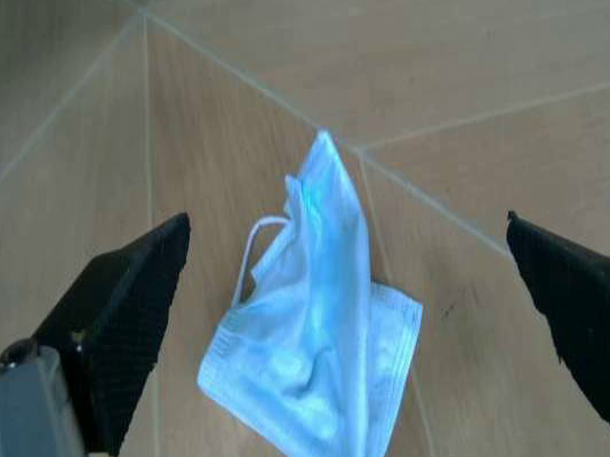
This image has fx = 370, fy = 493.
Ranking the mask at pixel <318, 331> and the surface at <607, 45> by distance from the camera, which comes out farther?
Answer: the surface at <607, 45>
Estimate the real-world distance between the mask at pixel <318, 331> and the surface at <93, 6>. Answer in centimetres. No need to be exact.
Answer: 29 cm
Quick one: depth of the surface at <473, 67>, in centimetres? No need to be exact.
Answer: 27 cm
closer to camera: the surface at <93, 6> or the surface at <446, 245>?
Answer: the surface at <446, 245>
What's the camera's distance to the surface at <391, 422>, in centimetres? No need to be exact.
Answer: 19 cm
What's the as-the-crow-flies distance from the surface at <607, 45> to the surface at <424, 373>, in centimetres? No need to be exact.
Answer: 25 cm
